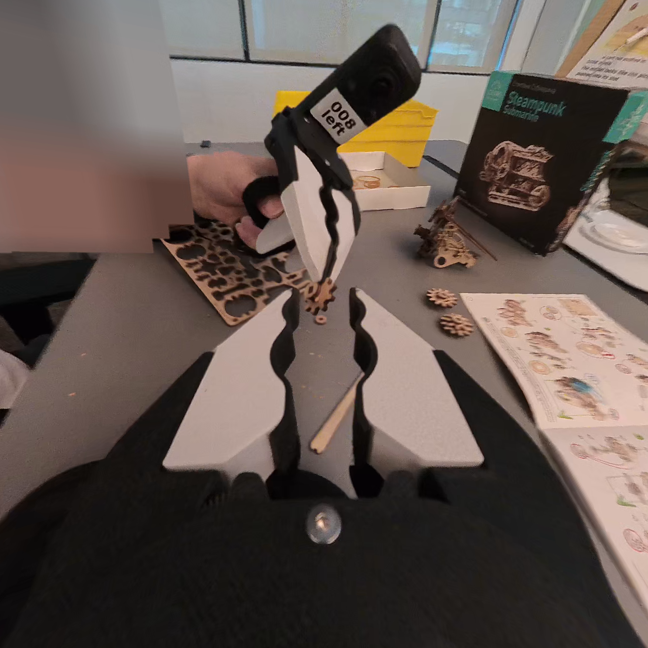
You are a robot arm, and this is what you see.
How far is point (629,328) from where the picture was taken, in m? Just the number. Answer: 0.288
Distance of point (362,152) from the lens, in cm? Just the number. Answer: 56.2
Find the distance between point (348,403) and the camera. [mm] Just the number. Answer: 216
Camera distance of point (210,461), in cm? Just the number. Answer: 6.5
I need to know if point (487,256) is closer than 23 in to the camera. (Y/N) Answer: Y.
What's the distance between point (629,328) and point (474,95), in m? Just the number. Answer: 3.447
